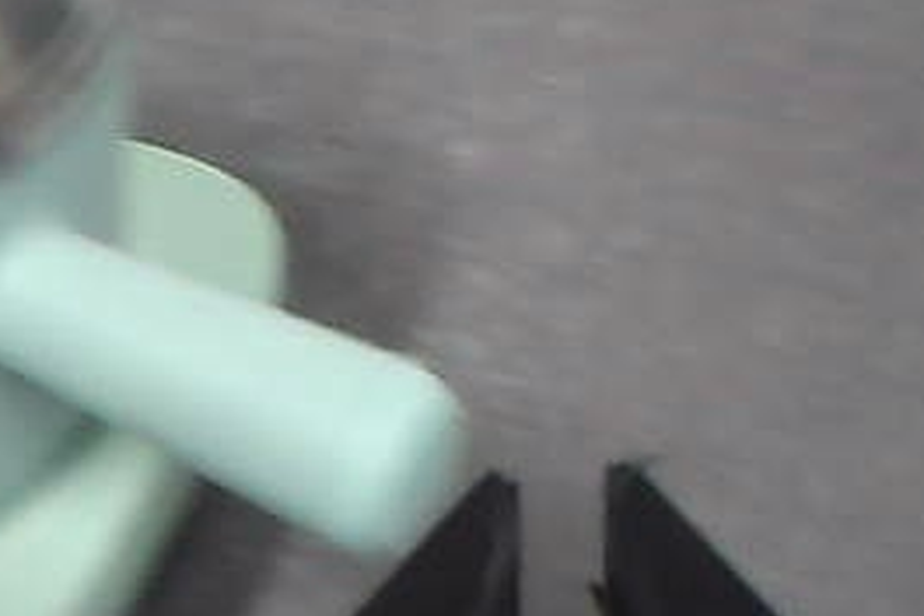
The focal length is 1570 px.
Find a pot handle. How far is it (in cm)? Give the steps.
Position in the image: (337, 432)
Endpoints: (179, 461), (253, 302)
Size in pixels = √((253 − 179)² + (461 − 302)²) = 175 px
True size ≈ 2.8 cm
Distance = focal length × true size / size in pixels = 1570 × 2.8 / 175 = 25.1 cm
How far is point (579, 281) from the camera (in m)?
0.461
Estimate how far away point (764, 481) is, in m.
0.405
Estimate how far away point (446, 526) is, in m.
0.110
